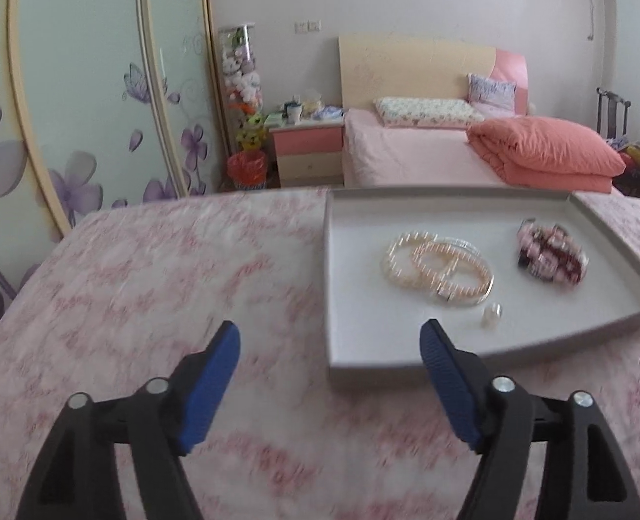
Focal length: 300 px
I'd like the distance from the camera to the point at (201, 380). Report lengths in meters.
It's 0.077 m away.
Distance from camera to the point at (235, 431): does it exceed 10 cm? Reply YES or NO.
YES
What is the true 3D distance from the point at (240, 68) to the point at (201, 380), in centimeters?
Approximately 204.8 cm.
